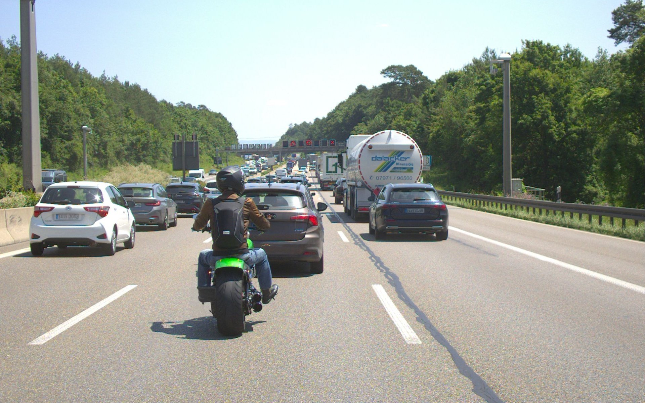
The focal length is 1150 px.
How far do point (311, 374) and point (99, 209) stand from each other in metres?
14.2

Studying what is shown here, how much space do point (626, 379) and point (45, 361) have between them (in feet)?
15.4

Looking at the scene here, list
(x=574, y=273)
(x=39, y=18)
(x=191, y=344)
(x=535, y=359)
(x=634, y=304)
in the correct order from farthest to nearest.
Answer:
(x=39, y=18) > (x=574, y=273) > (x=634, y=304) > (x=191, y=344) > (x=535, y=359)

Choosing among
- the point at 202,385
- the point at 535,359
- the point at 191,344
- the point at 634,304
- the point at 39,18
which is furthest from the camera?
the point at 39,18

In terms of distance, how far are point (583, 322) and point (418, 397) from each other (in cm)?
484

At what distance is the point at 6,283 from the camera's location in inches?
663

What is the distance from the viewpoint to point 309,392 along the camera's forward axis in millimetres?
8277

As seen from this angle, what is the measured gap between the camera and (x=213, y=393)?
8249mm

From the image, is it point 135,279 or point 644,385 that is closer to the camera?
point 644,385

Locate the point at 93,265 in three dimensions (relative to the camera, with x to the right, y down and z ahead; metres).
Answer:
(-3.97, 1.18, 20.17)

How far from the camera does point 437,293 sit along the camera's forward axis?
51.5 feet

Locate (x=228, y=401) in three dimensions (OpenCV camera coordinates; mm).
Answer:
(-632, 1399, 7926)

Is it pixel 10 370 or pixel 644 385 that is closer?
pixel 644 385

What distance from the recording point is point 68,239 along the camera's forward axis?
22.4 m

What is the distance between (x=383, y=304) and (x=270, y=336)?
3.14 metres

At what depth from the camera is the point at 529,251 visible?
980 inches

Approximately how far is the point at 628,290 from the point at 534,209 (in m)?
33.2

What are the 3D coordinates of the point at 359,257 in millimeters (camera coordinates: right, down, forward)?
(766, 1175, 22721)

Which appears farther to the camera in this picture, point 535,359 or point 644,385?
point 535,359

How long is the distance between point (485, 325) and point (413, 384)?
148 inches

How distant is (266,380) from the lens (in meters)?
8.83

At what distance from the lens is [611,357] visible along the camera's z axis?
10.0m

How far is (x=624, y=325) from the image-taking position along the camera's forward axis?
12281 millimetres
